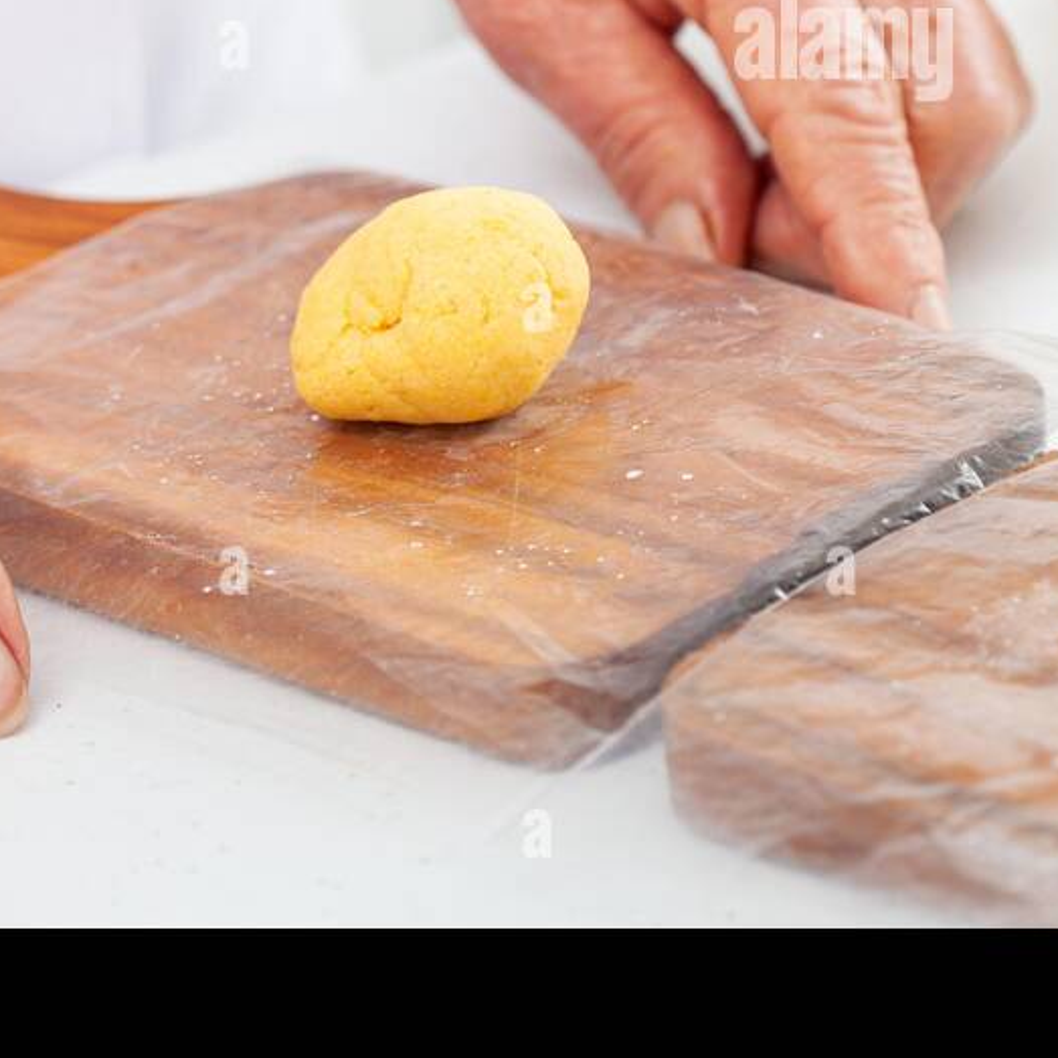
Q: What's the 3D distance the yellow dough ball at [439, 310] to the wooden cutting board at [379, 520]?
[a] 3 centimetres [b] 4 centimetres
A: b
Q: How much jaw opening does the yellow dough ball at [439, 310] require?
[a] 6 centimetres [b] 9 centimetres [c] 4 centimetres
A: c
Q: How far into the scene is the wooden cutting board at [379, 520], counting from the camera?
[a] 128 centimetres [b] 79 centimetres
A: b
Q: From the camera, how far is the yellow dough ball at [439, 310]?
[a] 163 centimetres [b] 672 centimetres [c] 81 centimetres [d] 331 centimetres
A: c
